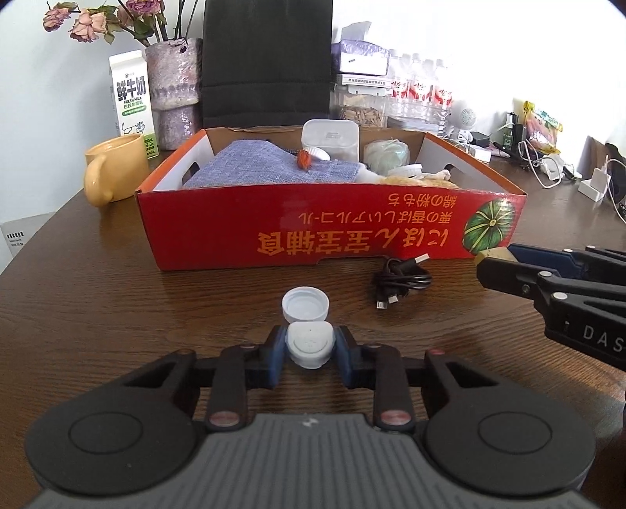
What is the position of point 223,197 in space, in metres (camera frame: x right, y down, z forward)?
(-0.058, -0.043, 0.186)

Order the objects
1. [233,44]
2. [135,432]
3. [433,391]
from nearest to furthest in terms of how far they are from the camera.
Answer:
1. [135,432]
2. [433,391]
3. [233,44]

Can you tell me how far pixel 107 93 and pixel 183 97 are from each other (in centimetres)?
28.6

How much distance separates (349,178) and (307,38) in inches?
16.01

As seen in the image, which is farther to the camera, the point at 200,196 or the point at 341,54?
the point at 341,54

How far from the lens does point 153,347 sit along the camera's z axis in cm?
16.3

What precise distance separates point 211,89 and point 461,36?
25.27 inches

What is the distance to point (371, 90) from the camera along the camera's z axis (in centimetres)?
49.1

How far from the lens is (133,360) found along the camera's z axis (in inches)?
6.01

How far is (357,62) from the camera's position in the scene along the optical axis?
1.500 feet

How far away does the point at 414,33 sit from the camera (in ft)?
1.703

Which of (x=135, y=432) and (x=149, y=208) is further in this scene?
(x=149, y=208)

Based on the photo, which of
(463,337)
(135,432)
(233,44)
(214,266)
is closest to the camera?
(135,432)

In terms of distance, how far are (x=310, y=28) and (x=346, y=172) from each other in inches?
16.01

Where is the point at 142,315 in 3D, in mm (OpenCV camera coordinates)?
(-122, 39, 184)

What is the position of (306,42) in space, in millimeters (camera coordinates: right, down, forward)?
(-7, -419, 443)

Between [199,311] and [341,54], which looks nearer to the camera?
[199,311]

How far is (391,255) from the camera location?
0.234 metres

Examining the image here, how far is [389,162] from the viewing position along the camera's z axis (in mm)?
359

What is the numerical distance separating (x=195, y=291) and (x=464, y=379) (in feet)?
0.612

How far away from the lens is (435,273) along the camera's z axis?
230mm

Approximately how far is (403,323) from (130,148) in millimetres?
388

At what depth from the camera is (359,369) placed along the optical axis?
99 mm
